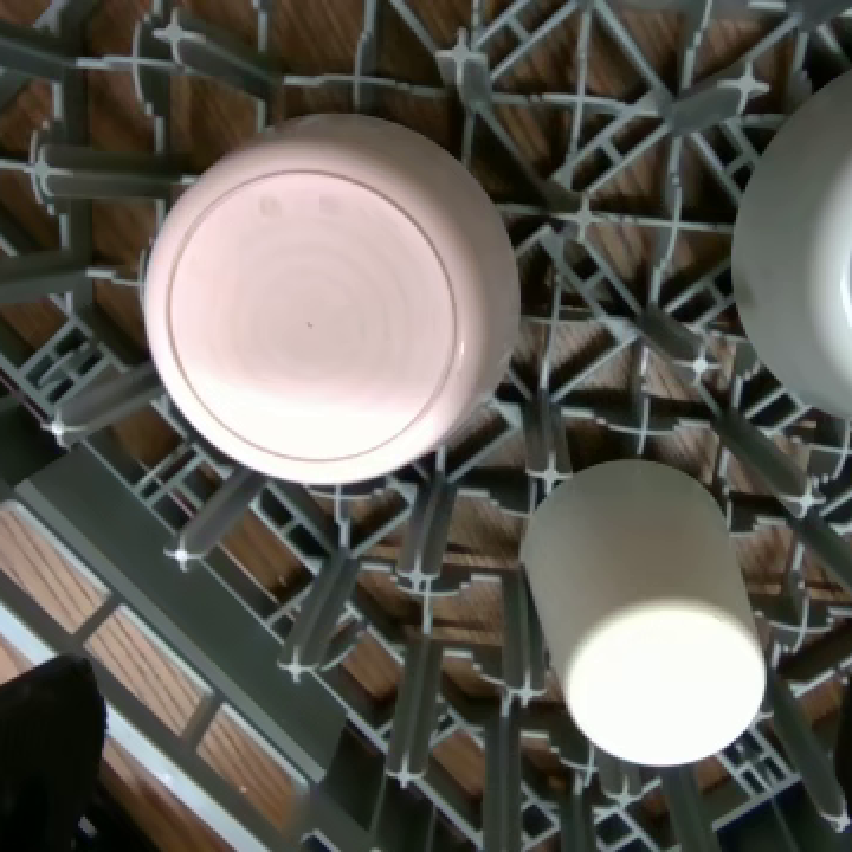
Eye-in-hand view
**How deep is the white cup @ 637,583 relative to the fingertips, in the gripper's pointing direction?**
To be level with the white cup @ 637,583, the gripper must still advance 4.1 in.

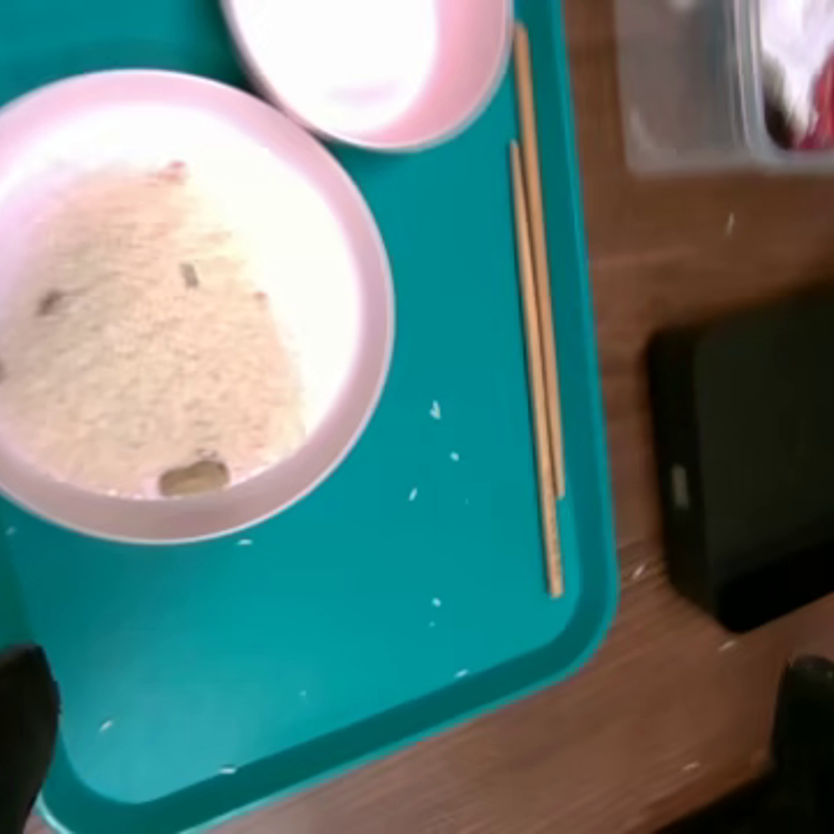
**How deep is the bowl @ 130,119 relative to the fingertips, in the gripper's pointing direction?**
To be level with the bowl @ 130,119, the gripper must still advance 9.6 in.

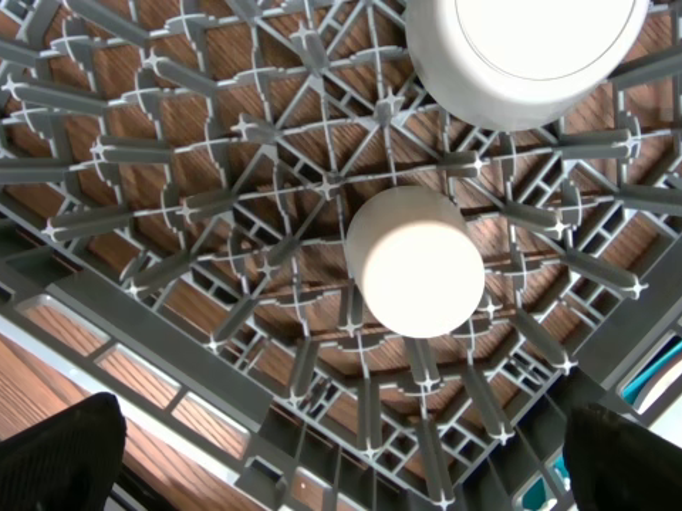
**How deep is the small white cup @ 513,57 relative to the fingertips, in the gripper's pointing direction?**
To be level with the small white cup @ 513,57, the gripper must still advance 6.4 in.

